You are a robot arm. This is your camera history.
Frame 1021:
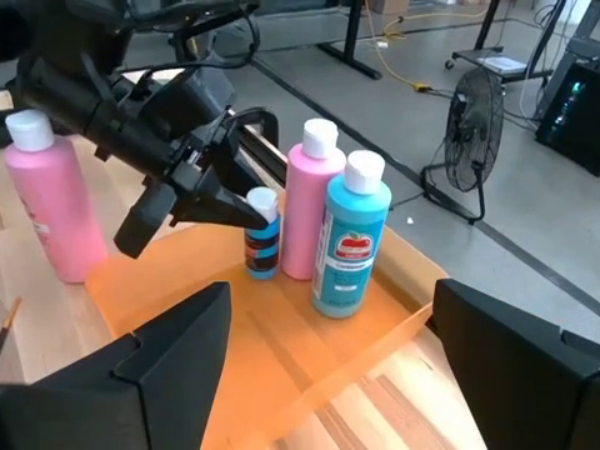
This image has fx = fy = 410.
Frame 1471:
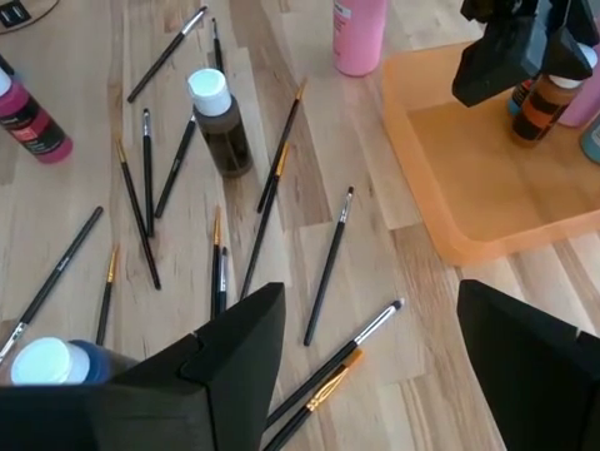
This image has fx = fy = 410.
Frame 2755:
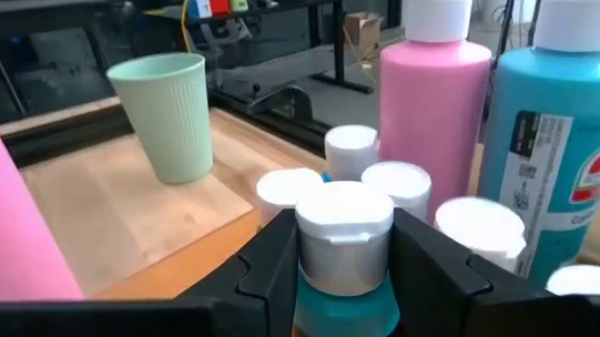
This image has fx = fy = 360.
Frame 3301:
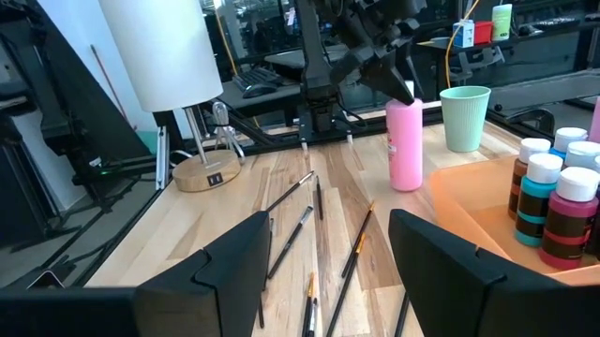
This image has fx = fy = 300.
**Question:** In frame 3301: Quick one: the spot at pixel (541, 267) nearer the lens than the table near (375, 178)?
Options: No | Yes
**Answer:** Yes

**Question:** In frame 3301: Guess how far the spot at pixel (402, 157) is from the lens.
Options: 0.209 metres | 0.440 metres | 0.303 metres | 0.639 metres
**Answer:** 0.440 metres

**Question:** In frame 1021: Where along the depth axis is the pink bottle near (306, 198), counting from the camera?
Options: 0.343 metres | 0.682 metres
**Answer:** 0.343 metres

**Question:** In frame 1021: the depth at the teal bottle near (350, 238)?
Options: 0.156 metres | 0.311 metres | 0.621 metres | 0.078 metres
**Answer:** 0.311 metres

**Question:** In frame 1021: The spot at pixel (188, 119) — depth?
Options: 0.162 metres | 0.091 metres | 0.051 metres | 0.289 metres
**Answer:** 0.289 metres

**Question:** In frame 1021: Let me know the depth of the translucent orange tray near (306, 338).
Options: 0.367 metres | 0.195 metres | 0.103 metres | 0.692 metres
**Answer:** 0.367 metres

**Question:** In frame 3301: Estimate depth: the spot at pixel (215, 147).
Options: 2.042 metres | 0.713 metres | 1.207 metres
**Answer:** 0.713 metres

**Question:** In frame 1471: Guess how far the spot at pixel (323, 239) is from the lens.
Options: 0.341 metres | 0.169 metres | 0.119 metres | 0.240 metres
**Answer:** 0.341 metres

